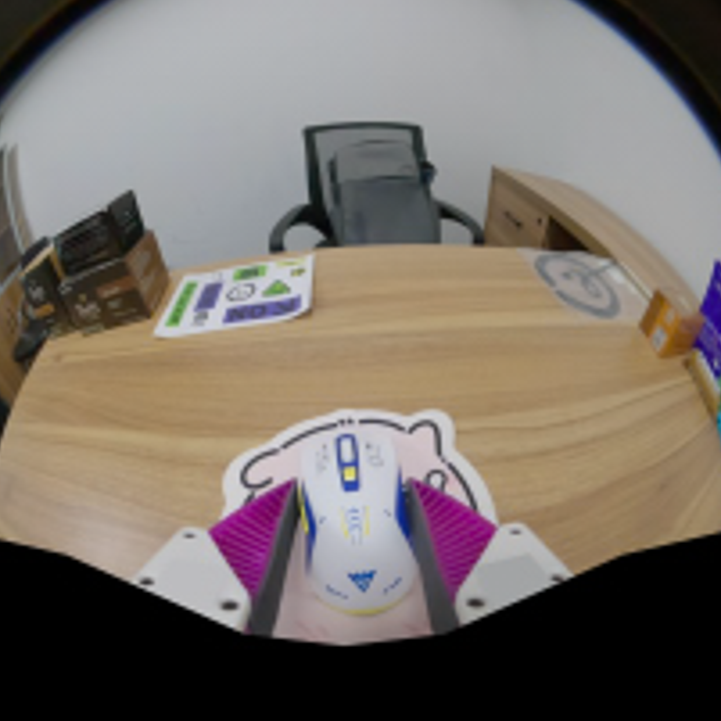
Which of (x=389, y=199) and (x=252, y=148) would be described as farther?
(x=252, y=148)

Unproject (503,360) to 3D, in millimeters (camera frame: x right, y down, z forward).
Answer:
(140, 0, 283)

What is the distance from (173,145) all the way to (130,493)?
5.167 feet

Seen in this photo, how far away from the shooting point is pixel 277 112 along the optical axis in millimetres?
1021

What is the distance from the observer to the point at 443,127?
1.107 metres

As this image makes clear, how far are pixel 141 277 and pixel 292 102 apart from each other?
1.221 m

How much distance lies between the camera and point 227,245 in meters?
1.474

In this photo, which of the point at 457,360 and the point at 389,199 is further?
the point at 389,199

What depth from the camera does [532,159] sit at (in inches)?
46.42

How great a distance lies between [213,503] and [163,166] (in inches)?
64.26

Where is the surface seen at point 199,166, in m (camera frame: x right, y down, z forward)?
(-0.758, -0.934, 1.137)

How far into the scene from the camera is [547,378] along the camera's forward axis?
0.266 meters

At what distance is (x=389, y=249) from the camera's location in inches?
17.33

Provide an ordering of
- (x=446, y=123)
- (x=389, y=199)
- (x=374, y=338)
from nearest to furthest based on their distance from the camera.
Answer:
(x=374, y=338), (x=389, y=199), (x=446, y=123)

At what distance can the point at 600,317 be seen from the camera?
329 mm

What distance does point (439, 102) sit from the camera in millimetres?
1011

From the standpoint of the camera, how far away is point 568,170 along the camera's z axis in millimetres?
1183

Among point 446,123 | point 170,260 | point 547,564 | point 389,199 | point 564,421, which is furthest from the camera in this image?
point 170,260

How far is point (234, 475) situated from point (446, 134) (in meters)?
1.548

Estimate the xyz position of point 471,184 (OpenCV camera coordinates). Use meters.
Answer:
(0.565, -0.873, 1.316)

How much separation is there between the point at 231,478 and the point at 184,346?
178 millimetres

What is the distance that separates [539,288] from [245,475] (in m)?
0.408

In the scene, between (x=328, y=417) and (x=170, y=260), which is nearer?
(x=328, y=417)
